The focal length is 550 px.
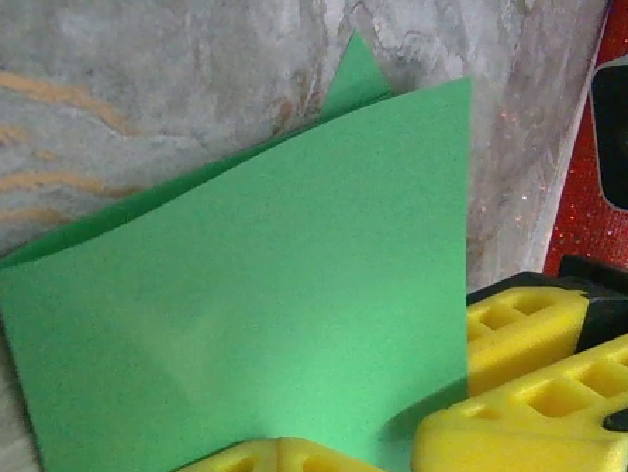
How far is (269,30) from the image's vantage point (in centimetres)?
7.4

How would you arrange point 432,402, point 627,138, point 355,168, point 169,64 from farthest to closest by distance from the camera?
point 627,138 → point 432,402 → point 355,168 → point 169,64

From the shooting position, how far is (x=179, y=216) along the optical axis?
0.211 feet

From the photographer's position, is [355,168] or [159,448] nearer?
[159,448]

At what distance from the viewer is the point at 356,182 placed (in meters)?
0.090

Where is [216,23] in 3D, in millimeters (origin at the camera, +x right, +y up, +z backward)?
(-12, 25, -65)

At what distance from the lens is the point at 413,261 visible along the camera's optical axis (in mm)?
103

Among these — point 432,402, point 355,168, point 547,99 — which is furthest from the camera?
point 547,99

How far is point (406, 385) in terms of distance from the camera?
0.362 feet

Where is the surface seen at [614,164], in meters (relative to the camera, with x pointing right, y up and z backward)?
(0.086, 0.020, -0.166)

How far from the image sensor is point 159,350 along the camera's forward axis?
65mm

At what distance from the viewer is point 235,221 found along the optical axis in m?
0.072

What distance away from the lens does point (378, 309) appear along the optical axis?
99 mm

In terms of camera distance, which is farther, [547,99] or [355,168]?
[547,99]

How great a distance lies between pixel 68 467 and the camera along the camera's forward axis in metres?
0.059

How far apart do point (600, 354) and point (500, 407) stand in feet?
0.098

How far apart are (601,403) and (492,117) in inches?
3.68

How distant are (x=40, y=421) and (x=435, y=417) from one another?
0.083m

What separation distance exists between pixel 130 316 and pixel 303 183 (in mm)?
33

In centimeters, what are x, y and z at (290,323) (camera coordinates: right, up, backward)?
(-0.4, -1.3, -8.4)

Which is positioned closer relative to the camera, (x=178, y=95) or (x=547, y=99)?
(x=178, y=95)

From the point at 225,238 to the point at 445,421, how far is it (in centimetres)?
6.7

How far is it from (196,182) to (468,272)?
0.146 metres
